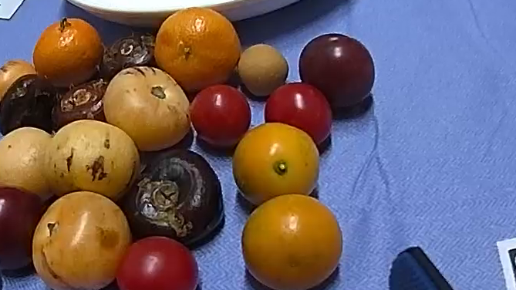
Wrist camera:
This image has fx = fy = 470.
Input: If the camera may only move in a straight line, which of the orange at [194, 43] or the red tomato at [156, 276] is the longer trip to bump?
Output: The orange
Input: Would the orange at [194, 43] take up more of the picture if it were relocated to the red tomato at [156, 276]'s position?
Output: Yes
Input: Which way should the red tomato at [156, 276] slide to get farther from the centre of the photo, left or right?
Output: Left
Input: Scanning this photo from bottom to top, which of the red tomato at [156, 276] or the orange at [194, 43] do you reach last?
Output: The orange
